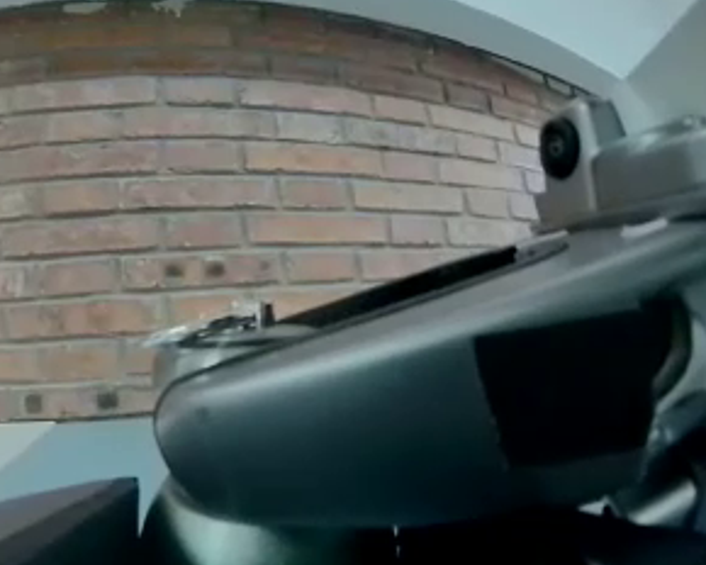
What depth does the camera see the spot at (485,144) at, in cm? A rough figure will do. 74 cm
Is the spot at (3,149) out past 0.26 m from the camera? Yes
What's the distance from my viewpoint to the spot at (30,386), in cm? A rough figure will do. 36 cm
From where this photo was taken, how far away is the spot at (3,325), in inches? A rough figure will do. 14 in
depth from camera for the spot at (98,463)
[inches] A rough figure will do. 11 in
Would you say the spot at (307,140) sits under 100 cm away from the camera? Yes
